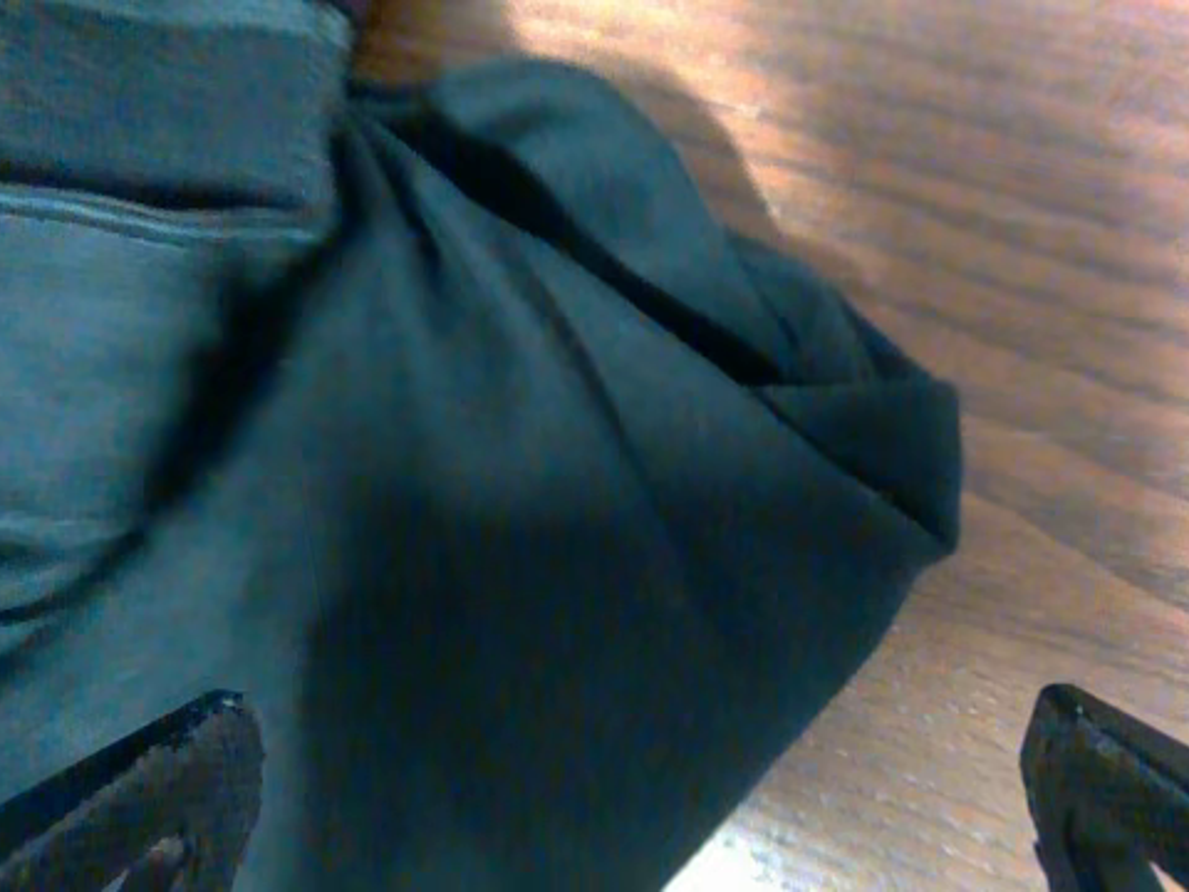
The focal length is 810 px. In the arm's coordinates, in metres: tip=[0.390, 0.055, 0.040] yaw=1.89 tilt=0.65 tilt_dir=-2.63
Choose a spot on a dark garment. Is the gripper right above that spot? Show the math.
Dark garment: pixel (348, 422)
Going straight down, the gripper lands at: (657, 686)
Gap right in the picture ≈ -0.060 m
Gap up in the picture ≈ 0.048 m
Picture right, in the arm's axes = (cos(yaw), sin(yaw)) = (cos(1.89), sin(1.89)) = (-0.314, 0.949)
Picture up, in the arm's axes = (-sin(yaw), cos(yaw)) = (-0.949, -0.314)
Move = gap right * picture right + gap up * picture up = -0.060 * (-0.314, 0.949) + 0.048 * (-0.949, -0.314) = (-0.027, -0.072) m
New position = tip + move = (0.390, 0.055) + (-0.027, -0.072) = (0.363, -0.017) m
Length of the move = sqrt((-0.027)^2 + (-0.072)^2) = 0.077 m
Lined up (within 0.02 m)? 0.077 >= 0.02, so no
